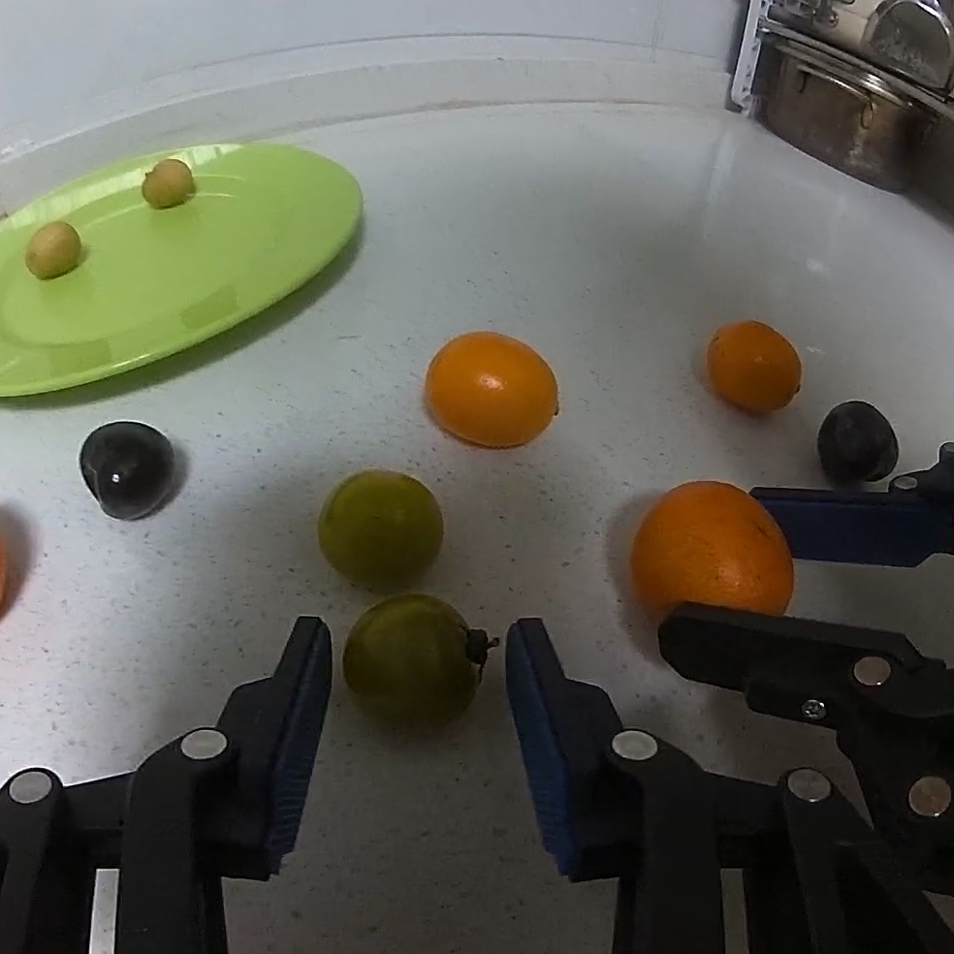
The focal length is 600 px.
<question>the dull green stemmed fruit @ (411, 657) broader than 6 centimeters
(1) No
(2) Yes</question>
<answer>(1)</answer>
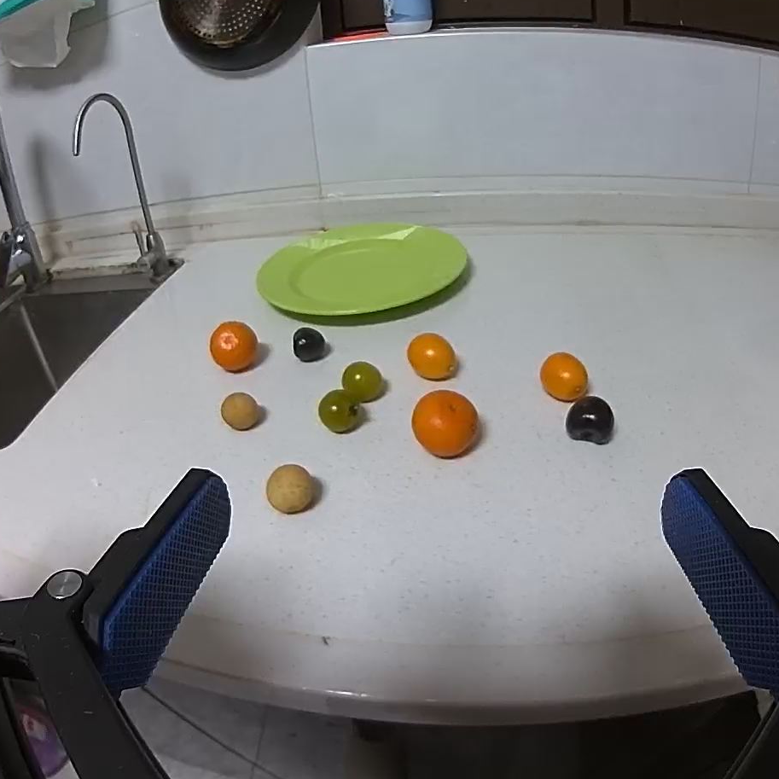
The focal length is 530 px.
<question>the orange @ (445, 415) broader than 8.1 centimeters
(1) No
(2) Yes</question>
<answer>(1)</answer>
